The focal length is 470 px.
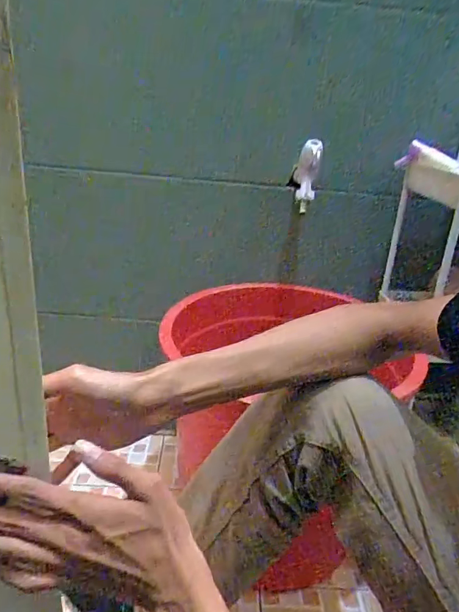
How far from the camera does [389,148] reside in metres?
0.805

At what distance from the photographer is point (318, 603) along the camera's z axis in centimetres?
79.2

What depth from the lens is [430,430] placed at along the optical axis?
457 mm

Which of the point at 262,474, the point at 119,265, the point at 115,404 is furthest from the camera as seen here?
the point at 119,265

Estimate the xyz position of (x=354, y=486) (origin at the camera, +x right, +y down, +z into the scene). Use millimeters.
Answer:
(123, 177, 459)

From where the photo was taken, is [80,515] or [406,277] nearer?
[80,515]

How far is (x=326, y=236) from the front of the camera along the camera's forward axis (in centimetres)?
92.3

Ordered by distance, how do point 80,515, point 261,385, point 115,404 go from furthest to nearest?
point 261,385 → point 115,404 → point 80,515

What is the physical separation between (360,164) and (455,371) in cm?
47.9

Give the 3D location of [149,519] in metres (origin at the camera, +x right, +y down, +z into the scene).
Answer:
(-0.060, 0.161, 0.353)

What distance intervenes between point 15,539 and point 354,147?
28.71 inches

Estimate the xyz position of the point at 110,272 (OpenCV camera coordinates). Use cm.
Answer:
(-21.2, -6.0, 83.1)

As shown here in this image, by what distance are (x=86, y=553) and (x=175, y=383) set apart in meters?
0.148

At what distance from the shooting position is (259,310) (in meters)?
0.960

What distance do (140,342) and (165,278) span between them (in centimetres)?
13.6

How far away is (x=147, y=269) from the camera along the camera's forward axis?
2.943 feet

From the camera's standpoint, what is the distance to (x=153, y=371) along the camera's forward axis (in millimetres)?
419

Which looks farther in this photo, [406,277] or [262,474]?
[406,277]

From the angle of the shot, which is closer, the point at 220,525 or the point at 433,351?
the point at 433,351

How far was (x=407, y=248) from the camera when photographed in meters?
0.902

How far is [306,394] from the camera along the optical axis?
0.481 meters

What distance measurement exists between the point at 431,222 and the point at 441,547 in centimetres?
62.1

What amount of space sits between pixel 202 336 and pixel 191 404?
0.489 m
